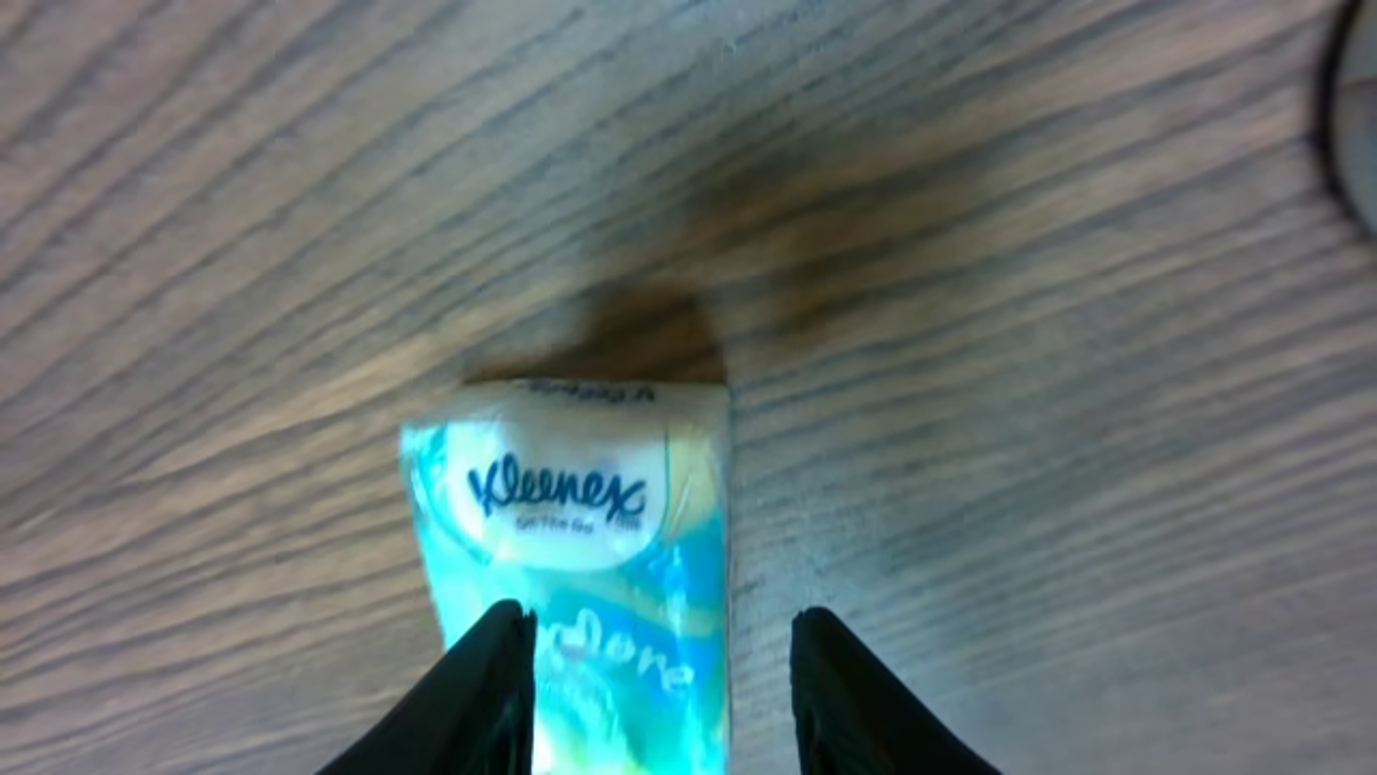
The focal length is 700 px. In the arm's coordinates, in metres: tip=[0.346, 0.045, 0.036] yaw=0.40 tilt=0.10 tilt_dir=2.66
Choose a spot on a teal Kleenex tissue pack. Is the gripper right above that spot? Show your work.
Teal Kleenex tissue pack: pixel (566, 472)
Spot straight below the gripper: (686, 588)
Gap right in the image ≈ -0.019 m
Gap up in the image ≈ 0.018 m
Image right, in the arm's axes = (cos(yaw), sin(yaw)) = (cos(0.40), sin(0.40)) = (0.921, 0.389)
Image up, in the arm's axes = (-sin(yaw), cos(yaw)) = (-0.389, 0.921)
Move = gap right × image right + gap up × image up = -0.019 × (0.921, 0.389) + 0.018 × (-0.389, 0.921) = (-0.025, 0.009) m
New position = tip + move = (0.346, 0.045) + (-0.025, 0.009) = (0.321, 0.054) m
Distance to move = √((-0.025)² + 0.009²) = 0.027 m
Lined up (within 0.02 m)? 0.027 ≥ 0.02, so no
